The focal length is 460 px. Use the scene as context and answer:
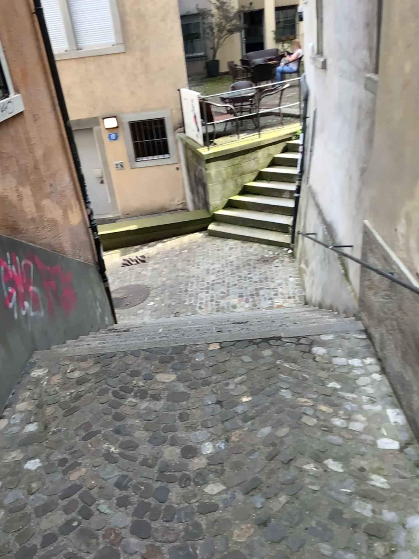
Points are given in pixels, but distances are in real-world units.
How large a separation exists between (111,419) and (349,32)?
126 inches

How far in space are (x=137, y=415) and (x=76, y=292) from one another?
1.98 meters

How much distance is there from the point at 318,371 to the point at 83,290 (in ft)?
8.44

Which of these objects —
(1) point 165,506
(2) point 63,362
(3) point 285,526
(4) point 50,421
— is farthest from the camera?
(2) point 63,362

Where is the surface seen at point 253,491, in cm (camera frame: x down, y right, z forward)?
(103, 21, 219)

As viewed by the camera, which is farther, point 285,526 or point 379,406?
point 379,406

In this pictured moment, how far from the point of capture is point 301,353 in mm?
3121

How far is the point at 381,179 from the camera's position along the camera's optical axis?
8.18ft

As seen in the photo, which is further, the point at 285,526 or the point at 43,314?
the point at 43,314

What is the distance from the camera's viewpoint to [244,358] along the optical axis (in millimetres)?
3152

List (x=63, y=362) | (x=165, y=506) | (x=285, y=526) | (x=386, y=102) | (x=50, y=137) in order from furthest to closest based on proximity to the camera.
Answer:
(x=50, y=137)
(x=63, y=362)
(x=386, y=102)
(x=165, y=506)
(x=285, y=526)

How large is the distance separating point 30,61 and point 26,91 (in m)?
0.26

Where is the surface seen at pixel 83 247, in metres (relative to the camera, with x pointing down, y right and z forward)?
(-0.27, -1.27, 4.70)

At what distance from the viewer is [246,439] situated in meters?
2.49

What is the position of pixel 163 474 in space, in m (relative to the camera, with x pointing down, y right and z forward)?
(1.01, -0.23, 2.34)

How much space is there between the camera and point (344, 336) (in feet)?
10.5

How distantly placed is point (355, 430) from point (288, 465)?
0.43 meters

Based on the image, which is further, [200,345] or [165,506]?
[200,345]

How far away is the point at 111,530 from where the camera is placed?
2.07 metres

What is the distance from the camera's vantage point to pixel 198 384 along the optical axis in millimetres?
2951

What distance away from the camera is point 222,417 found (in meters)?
2.65

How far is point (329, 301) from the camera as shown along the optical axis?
461cm

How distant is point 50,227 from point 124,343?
61.7 inches
